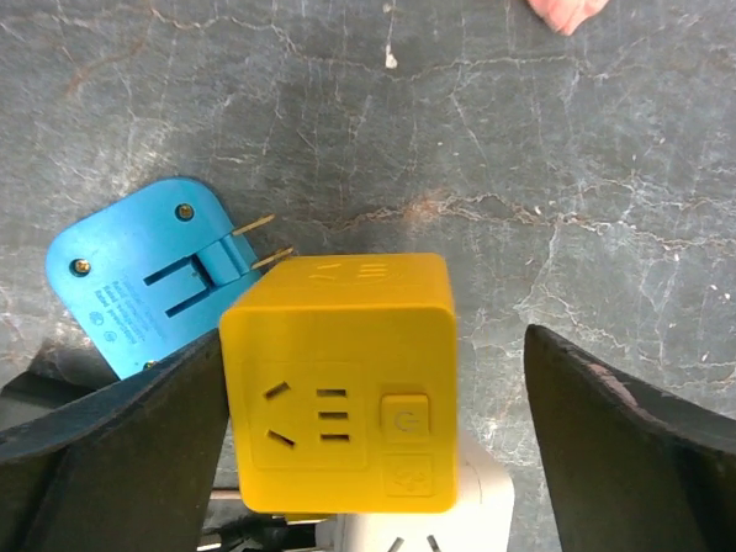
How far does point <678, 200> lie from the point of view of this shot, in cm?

23.6

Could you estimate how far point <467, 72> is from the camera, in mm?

199

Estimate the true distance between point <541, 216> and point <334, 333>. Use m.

0.138

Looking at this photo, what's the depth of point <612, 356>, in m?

0.246

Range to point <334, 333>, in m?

0.113

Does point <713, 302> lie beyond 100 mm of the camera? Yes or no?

Yes.

